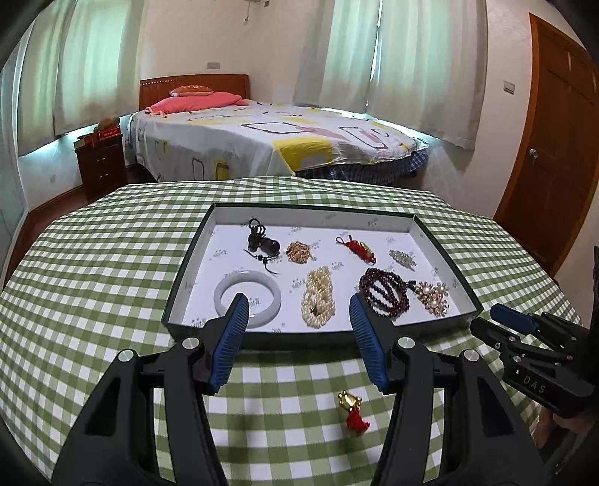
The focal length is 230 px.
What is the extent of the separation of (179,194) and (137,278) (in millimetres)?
224

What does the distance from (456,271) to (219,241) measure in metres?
0.325

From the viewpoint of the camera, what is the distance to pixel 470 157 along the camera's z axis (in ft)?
4.162

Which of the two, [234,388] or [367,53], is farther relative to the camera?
[367,53]

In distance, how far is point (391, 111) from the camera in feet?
4.797

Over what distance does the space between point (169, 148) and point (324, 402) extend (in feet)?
3.861

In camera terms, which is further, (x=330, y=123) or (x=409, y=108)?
(x=409, y=108)

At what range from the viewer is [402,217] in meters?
0.362

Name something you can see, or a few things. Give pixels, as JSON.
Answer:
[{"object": "checked tablecloth", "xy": [93, 280]}]

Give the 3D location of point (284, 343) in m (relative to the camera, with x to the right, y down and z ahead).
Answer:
(-0.013, 0.085, 0.179)

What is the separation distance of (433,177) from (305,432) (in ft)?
6.103

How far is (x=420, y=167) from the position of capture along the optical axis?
1.580 metres

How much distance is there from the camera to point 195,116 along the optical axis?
1.121 metres

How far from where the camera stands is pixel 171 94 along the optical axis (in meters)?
1.649

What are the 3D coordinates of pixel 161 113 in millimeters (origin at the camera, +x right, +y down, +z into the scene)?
(-1121, -1035, 1408)

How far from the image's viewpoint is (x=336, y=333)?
6.77 inches

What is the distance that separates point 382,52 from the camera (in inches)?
49.59

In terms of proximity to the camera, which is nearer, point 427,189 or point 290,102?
point 427,189
